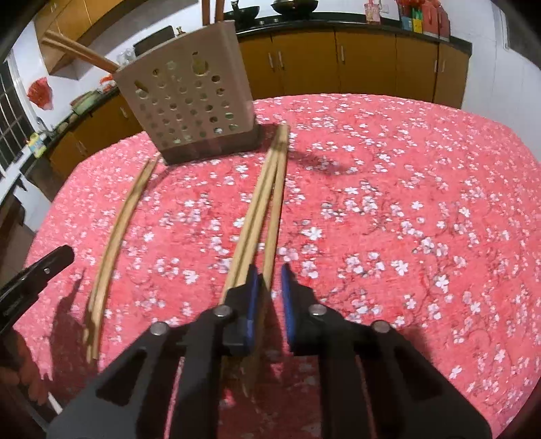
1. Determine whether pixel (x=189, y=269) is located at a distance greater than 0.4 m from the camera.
No
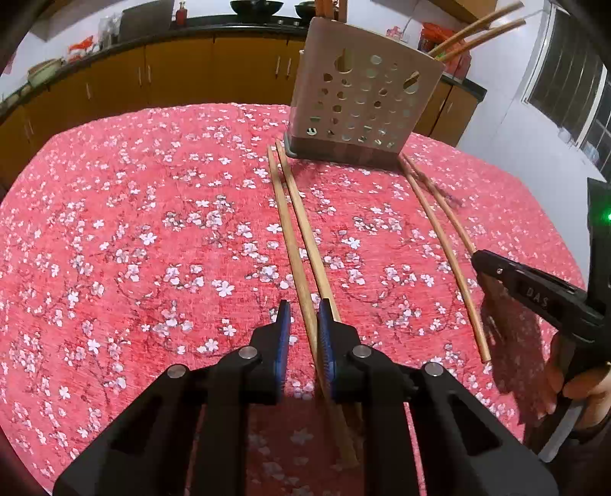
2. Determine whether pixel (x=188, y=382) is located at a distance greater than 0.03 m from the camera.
Yes
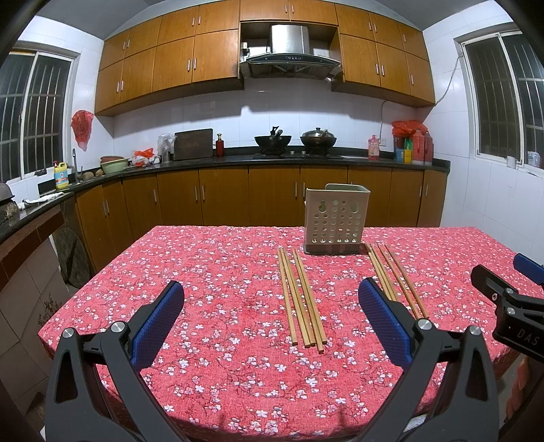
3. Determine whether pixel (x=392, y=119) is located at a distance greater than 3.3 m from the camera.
No
